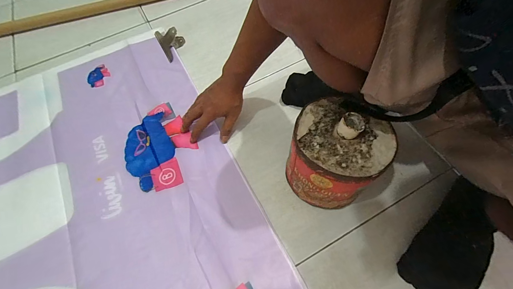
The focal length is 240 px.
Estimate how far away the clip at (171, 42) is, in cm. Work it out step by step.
Edges: (155, 31), (171, 62)
Physical size ≈ 9.8 cm
Apparent size = √((171 - 155)² + (62 - 31)²) = 35 px
Distance from the camera = focal length · physical size / apparent size = 240 · 9.8 / 35 = 67.2 cm
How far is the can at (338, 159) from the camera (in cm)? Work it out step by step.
Edges: (289, 149), (398, 149)
Physical size ≈ 18.4 cm
Apparent size = 398 - 289 = 109 px
Distance from the camera = focal length · physical size / apparent size = 240 · 18.4 / 109 = 40.5 cm
